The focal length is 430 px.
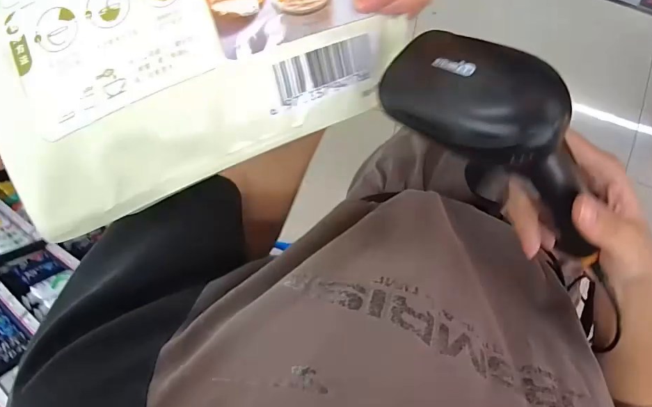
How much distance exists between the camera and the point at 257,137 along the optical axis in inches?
9.06

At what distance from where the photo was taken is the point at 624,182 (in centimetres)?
21.4

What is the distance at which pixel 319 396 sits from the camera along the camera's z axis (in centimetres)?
15.7

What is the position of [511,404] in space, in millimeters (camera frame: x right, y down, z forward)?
(95, 106, 192)

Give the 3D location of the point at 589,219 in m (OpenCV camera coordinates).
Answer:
(0.132, 0.008, 0.186)

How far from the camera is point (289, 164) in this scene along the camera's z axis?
0.338m

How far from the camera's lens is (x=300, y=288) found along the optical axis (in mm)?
212

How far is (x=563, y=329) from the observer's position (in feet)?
0.953

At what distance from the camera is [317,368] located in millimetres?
167

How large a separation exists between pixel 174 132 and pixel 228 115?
0.030 meters

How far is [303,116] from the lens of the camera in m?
0.238

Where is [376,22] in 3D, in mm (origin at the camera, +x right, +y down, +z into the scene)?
(29, -108, 239)

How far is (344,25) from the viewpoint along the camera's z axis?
23.1cm
